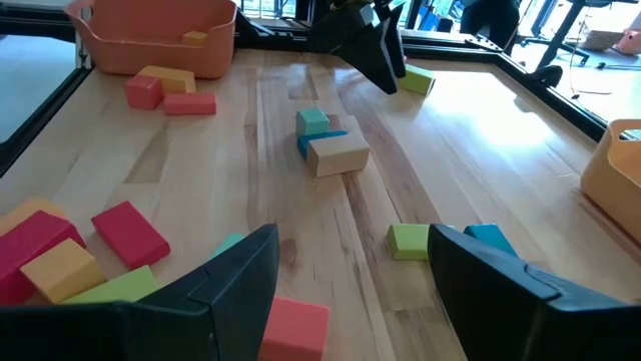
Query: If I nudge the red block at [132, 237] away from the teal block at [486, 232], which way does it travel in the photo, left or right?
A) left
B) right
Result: A)
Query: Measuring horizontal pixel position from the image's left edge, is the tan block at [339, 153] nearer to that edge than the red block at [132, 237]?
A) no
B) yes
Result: A)
